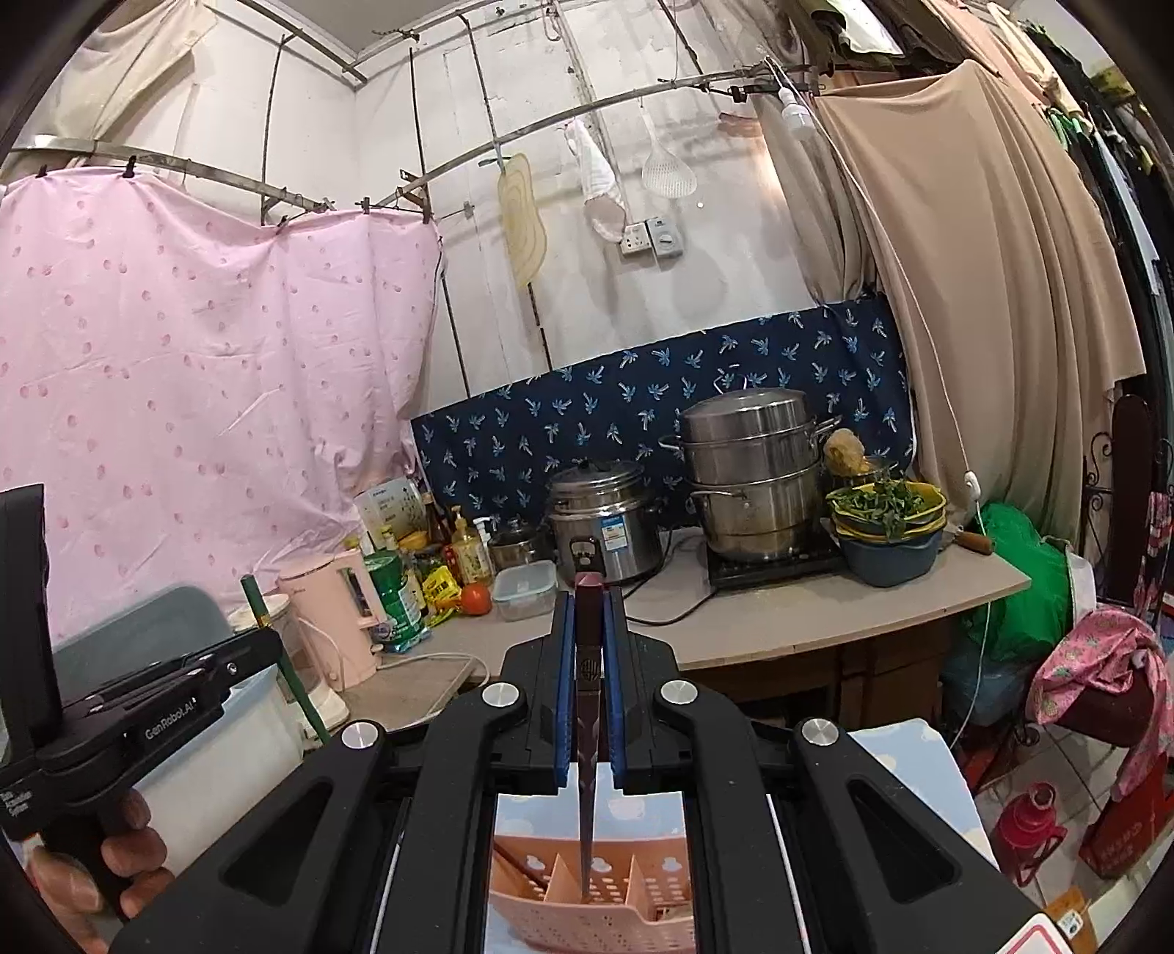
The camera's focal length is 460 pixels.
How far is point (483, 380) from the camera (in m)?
1.382
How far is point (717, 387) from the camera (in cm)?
113.5
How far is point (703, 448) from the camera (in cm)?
86.7
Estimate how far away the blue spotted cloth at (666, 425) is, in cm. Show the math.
True size ≈ 51.8 cm
Endpoints: (646, 345), (691, 523)
Size in the image = √((691 − 646)² + (523 − 345)²) = 184 px
Distance from the camera = focal length × true size / size in the image = 460 × 51.8 / 184 = 129.5 cm
